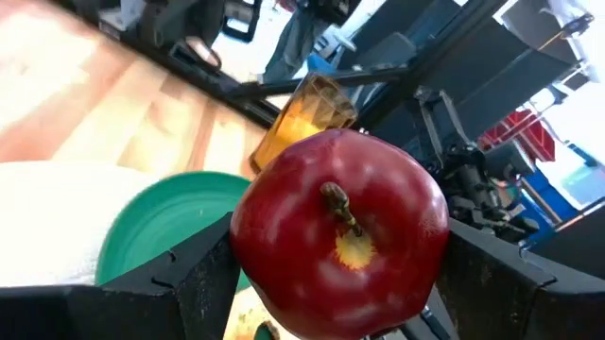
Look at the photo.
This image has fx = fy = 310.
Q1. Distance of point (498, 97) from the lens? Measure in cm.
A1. 252

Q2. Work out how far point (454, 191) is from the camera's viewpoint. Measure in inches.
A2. 24

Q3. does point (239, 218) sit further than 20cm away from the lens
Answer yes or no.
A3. No.

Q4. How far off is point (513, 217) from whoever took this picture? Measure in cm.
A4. 57

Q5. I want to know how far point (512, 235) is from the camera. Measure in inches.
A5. 22

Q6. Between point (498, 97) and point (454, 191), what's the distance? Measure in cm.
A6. 239

